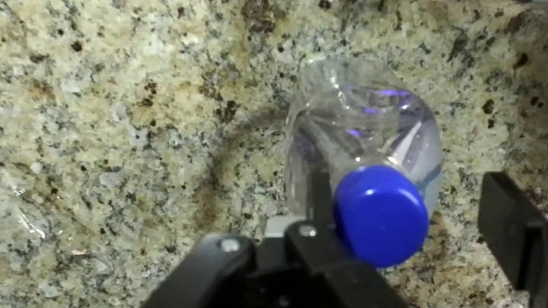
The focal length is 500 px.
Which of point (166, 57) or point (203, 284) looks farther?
point (166, 57)

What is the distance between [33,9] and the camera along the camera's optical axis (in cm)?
31.4

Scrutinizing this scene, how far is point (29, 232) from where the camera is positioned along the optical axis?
1.162ft

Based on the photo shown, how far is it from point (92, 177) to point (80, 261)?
6.2cm

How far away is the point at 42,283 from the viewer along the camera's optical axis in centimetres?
36.5

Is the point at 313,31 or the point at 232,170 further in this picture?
the point at 232,170

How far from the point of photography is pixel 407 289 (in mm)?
352

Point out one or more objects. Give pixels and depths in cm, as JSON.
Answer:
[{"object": "blue cap", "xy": [382, 217], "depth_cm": 14.7}]

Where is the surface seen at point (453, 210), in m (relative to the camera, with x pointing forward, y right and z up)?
(0.334, 0.123, -0.039)

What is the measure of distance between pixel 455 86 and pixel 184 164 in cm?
18.2

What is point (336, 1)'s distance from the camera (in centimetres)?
30.0

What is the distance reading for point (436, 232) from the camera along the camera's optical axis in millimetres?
339

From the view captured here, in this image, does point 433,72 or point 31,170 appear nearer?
point 433,72

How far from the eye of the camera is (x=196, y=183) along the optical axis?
1.105 feet

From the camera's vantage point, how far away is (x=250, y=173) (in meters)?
0.33

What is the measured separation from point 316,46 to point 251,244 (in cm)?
21.0

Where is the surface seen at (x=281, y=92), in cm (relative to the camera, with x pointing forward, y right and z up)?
(31.7, 0.5, 3.9)

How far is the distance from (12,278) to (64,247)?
1.79 inches
